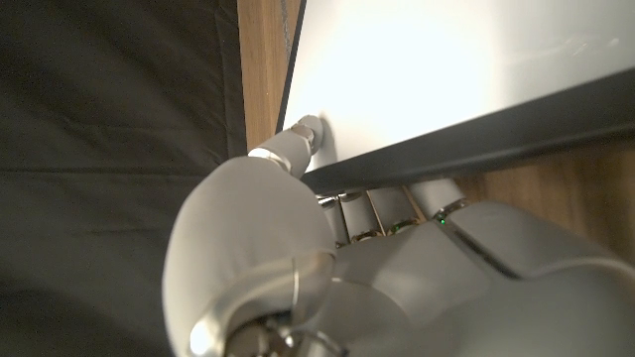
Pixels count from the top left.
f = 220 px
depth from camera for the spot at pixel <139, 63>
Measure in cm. about 47.0 centimetres
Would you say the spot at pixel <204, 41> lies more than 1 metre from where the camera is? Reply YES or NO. NO
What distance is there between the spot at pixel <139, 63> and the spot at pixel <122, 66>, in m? about 0.030 metres
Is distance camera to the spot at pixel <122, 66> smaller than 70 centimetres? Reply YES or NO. YES
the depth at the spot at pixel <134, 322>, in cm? about 42.5 centimetres
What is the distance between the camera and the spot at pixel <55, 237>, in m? about 0.377 metres
